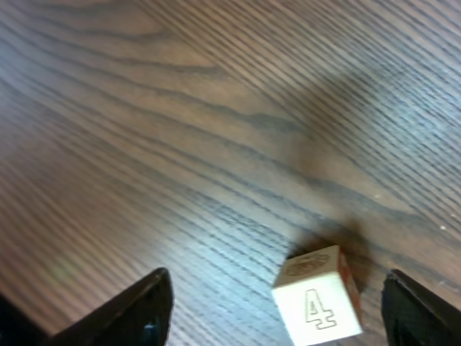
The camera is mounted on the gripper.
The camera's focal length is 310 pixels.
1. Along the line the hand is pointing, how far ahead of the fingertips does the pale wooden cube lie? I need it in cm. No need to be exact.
approximately 2 centimetres
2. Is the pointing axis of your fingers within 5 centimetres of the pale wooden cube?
yep
